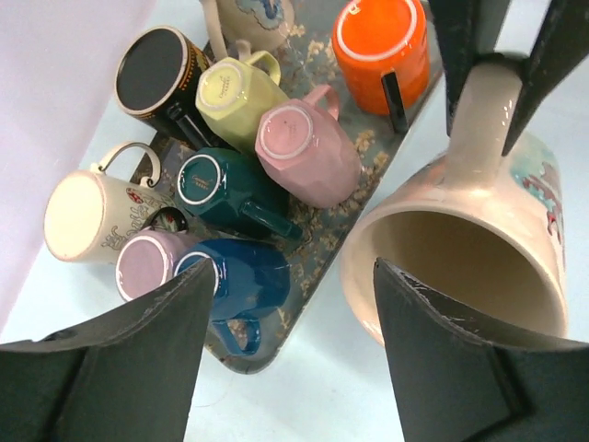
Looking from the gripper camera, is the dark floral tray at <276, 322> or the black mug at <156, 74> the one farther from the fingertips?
The black mug
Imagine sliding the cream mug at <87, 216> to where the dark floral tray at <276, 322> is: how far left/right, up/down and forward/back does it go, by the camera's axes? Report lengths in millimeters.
Right: 198 millimeters; down: 116 millimeters; forward: 18 millimeters
